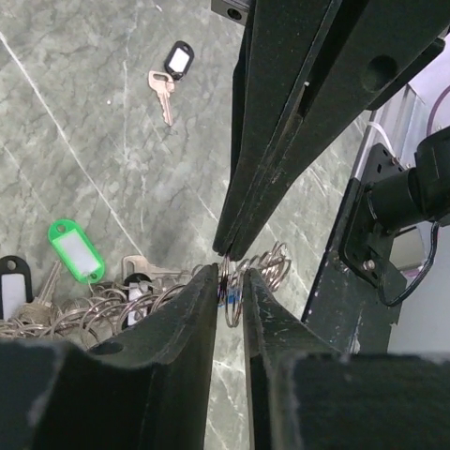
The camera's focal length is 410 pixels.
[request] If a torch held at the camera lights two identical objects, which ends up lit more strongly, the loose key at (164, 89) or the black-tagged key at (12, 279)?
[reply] the black-tagged key
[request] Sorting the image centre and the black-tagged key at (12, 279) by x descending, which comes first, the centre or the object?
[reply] the centre
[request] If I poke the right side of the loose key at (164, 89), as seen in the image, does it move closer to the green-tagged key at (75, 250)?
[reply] yes
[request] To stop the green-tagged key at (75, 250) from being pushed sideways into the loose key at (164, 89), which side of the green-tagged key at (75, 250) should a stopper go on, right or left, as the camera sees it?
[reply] right
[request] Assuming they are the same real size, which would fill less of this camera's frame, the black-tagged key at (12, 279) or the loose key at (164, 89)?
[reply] the loose key
